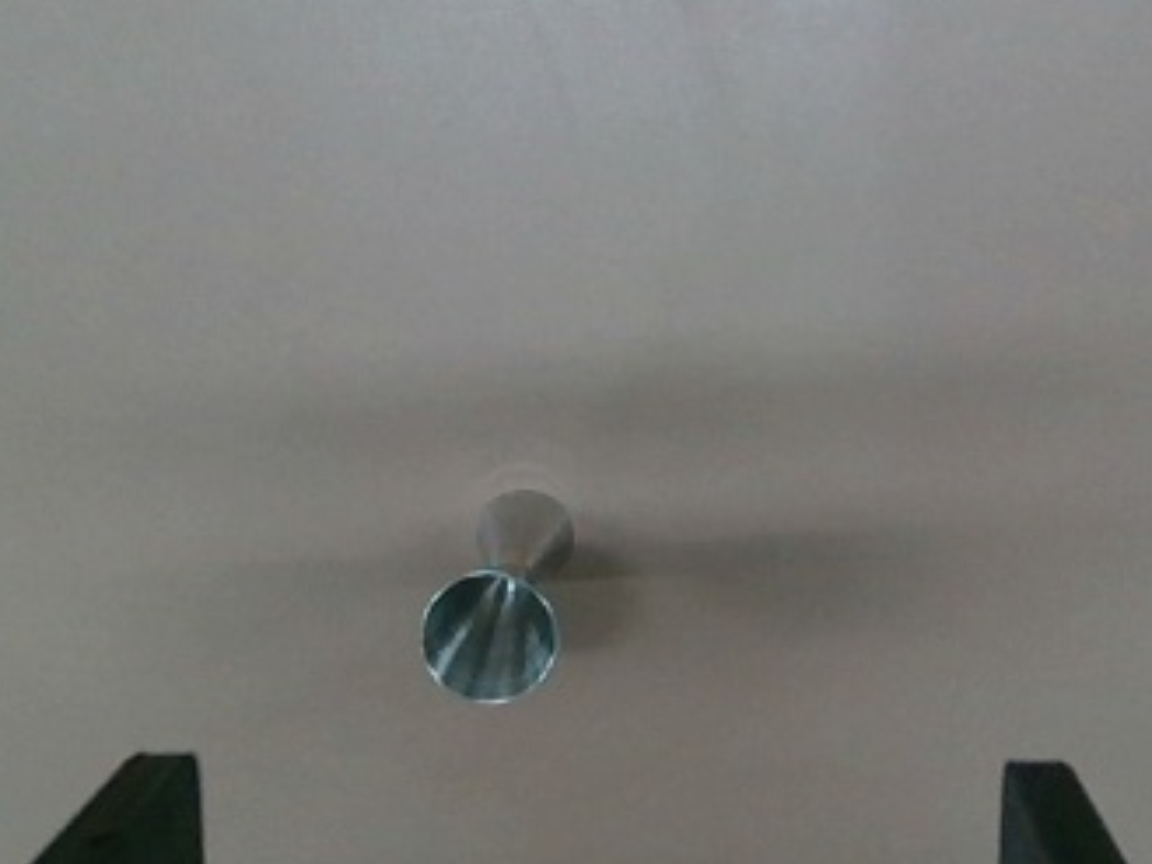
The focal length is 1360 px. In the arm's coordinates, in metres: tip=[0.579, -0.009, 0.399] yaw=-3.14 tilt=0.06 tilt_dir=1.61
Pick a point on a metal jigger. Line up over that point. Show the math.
Metal jigger: pixel (491, 624)
Spot straight below the gripper: (668, 279)
Error right in the image ≈ -0.062 m
Error up in the image ≈ -0.107 m
Image right, in the arm's axes = (cos(yaw), sin(yaw)) = (cos(-3.14), sin(-3.14)) = (-1.000, -0.002)
Image up, in the arm's axes = (-sin(yaw), cos(yaw)) = (0.002, -1.000)
Move = error right * image right + error up * image up = -0.062 * (-1.000, -0.002) + (-0.107) * (0.002, -1.000) = (0.062, 0.107) m
Goal = tip + move = (0.579, -0.009) + (0.062, 0.107) = (0.641, 0.098) m
Distance to move = sqrt(0.062^2 + 0.107^2) = 0.124 m
Lined up already (within 0.02 m)? 0.124 >= 0.02, so no
